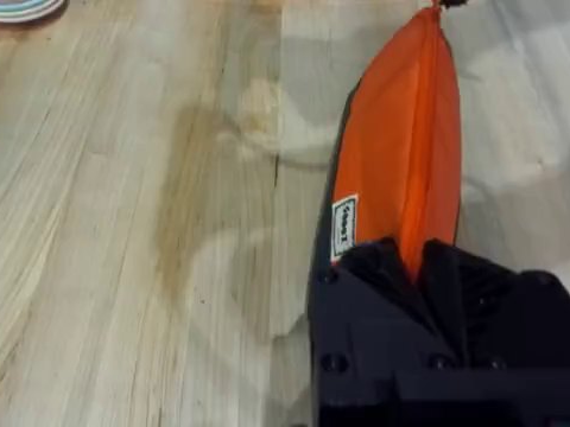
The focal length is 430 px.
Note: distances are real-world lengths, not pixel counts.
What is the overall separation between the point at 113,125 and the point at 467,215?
0.877 ft

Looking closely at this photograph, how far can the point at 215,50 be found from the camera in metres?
0.378

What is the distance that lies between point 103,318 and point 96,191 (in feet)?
0.295

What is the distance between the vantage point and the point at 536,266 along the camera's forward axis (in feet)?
0.942

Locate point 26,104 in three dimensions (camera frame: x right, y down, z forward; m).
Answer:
(-0.192, -0.081, 0.332)

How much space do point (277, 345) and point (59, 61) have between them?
0.288 meters

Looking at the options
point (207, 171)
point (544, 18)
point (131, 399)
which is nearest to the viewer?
point (131, 399)

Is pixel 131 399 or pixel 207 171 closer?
pixel 131 399

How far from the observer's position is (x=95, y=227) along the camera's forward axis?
0.283m

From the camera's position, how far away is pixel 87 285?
0.860ft

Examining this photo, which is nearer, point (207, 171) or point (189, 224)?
point (189, 224)

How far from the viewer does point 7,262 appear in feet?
0.876

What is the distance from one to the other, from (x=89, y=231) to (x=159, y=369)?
0.331ft

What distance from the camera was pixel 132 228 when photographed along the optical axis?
284mm

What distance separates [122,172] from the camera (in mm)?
306

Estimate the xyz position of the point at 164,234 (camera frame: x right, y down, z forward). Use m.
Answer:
(-0.078, 0.014, 0.283)

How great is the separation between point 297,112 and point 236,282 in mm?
152

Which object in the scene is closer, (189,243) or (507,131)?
(189,243)

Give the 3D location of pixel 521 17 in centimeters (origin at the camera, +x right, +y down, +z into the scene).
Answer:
(24.5, -20.3, 43.8)

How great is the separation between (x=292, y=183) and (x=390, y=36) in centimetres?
19.7

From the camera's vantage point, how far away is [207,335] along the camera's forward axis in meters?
0.251

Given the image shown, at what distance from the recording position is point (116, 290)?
0.859 feet

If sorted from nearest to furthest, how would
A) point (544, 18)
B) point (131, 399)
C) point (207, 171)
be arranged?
point (131, 399), point (207, 171), point (544, 18)
